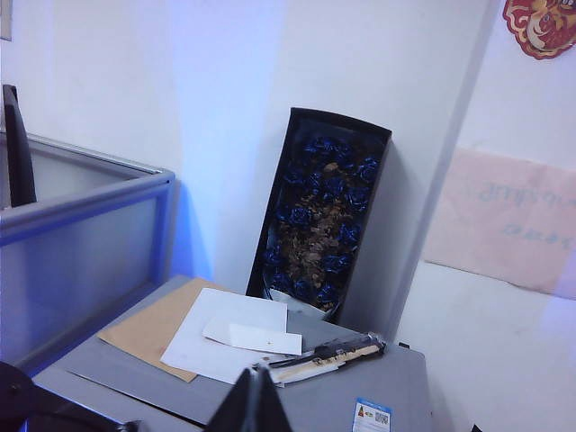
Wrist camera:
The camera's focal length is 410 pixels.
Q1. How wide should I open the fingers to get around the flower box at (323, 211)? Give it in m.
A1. about 0.211 meters

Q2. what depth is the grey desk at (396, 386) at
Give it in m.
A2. about 0.566 meters

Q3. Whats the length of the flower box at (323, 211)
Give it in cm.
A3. about 39.3 centimeters

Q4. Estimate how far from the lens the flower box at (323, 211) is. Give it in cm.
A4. about 86.8 centimeters

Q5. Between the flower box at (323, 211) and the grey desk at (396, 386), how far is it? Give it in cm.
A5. about 39.5 centimeters

